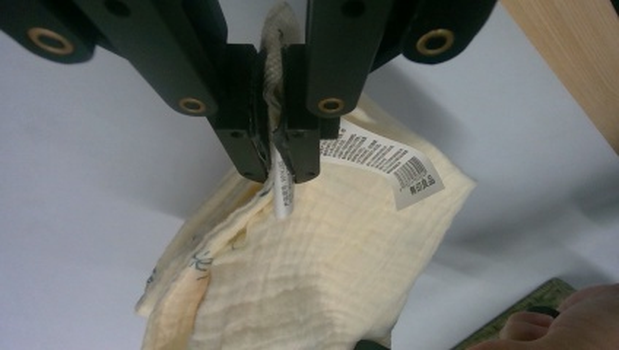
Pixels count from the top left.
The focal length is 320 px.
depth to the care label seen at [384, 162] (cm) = 12
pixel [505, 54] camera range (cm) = 18
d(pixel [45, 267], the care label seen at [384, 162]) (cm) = 22
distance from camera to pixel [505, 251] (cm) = 29
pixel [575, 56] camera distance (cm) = 21
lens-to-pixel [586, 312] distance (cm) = 18
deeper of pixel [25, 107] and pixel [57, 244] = pixel [57, 244]
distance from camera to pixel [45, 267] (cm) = 20
